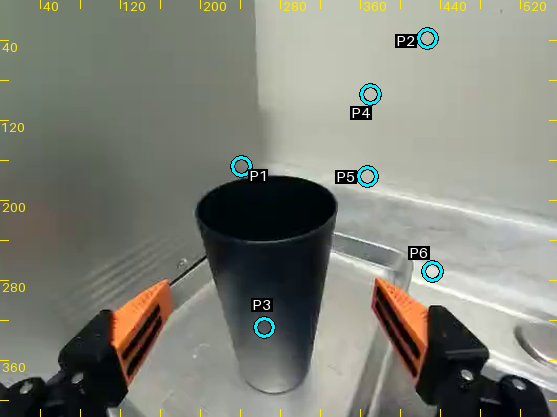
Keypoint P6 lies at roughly 35 centimetres from the camera.
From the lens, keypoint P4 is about 34 centimetres away.
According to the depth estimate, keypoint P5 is 38 centimetres from the camera.
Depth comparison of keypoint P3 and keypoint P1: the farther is keypoint P1.
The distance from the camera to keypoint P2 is 29 centimetres.
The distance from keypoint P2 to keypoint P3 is 34 centimetres.
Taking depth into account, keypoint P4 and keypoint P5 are 11 centimetres apart.
